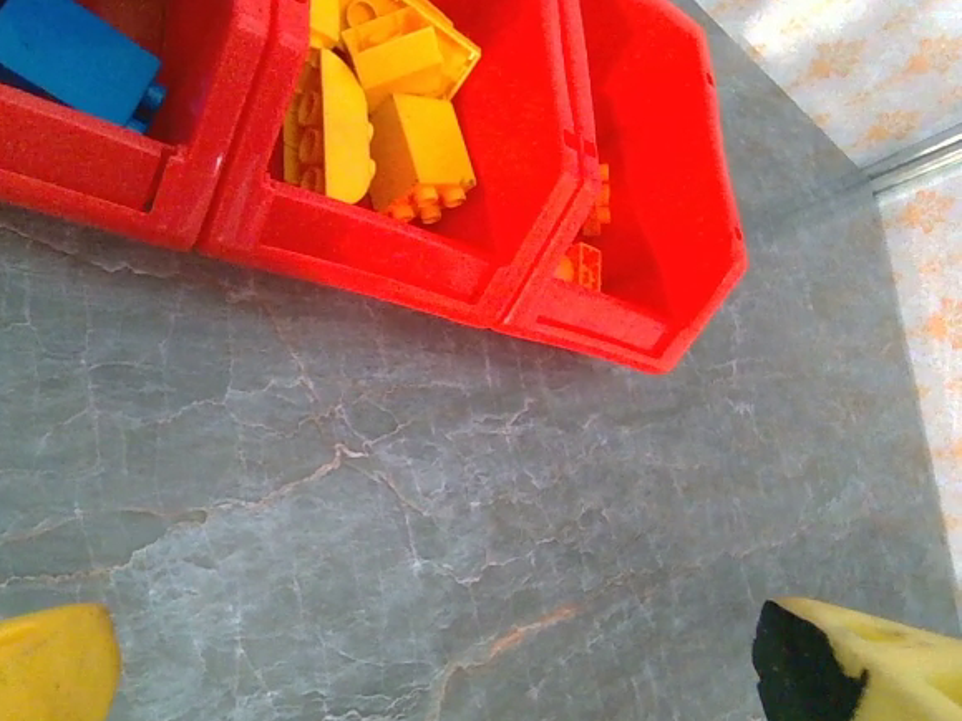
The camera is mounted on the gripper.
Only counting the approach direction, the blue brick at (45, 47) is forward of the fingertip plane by thirteen centimetres.
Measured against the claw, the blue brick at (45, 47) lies left.
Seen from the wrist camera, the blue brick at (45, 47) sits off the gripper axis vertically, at eight centimetres up.
